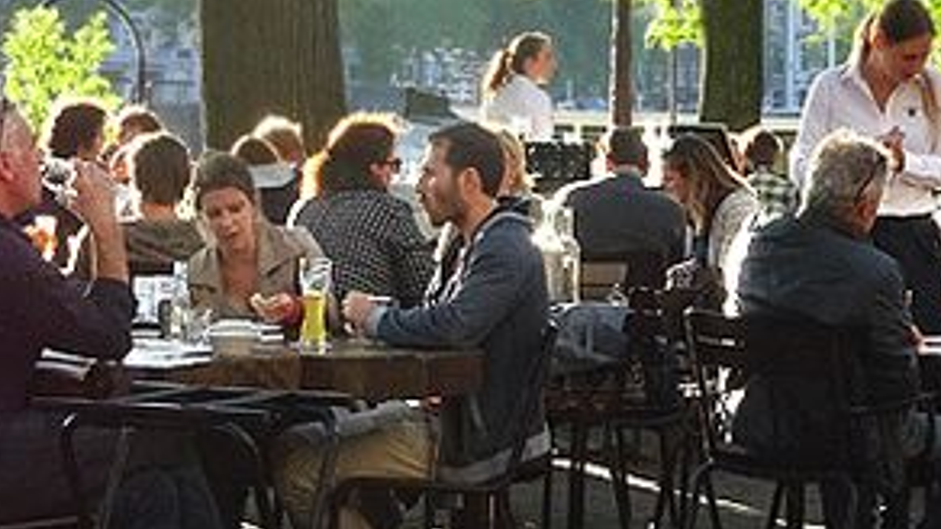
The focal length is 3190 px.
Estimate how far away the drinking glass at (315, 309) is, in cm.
893.4
